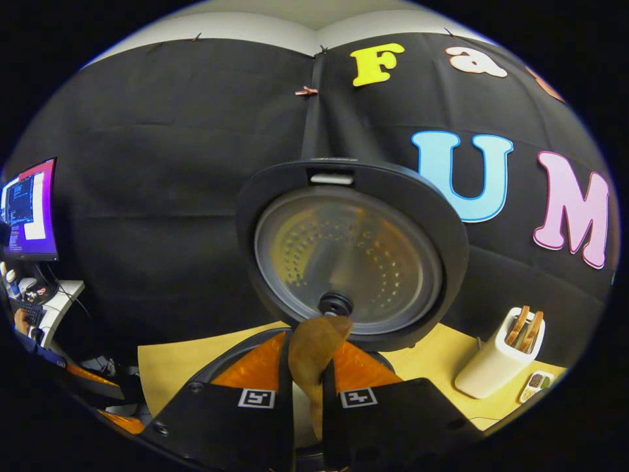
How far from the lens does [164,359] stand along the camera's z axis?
0.837ft

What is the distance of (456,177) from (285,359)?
61.6cm

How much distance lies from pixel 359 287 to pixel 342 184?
97 mm

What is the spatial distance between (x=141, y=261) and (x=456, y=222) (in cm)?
91.8

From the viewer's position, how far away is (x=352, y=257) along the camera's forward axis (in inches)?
6.14

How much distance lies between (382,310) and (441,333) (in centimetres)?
47.9

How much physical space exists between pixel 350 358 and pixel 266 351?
0.156ft

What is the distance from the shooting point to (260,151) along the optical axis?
0.822m

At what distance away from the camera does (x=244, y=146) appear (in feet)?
2.569

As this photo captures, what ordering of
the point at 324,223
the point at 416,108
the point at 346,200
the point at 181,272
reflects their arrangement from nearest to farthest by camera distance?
the point at 346,200 < the point at 324,223 < the point at 416,108 < the point at 181,272

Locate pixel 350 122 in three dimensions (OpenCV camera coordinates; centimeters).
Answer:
(13.5, -46.4, 64.6)

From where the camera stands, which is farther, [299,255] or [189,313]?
[189,313]

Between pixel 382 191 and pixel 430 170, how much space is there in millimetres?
547

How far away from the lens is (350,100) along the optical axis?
62.2cm

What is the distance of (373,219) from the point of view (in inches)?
5.08

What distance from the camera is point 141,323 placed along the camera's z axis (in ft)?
1.980

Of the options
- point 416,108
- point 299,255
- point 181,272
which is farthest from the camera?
point 181,272

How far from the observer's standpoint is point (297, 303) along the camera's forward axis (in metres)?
0.220

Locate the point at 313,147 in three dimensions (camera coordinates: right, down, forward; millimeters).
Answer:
(-1, -414, 795)

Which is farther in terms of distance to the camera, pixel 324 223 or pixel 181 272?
pixel 181 272

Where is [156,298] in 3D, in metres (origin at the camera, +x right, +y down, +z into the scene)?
(-0.665, 0.297, 0.662)

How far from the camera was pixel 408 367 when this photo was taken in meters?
0.343

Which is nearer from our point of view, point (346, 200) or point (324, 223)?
point (346, 200)
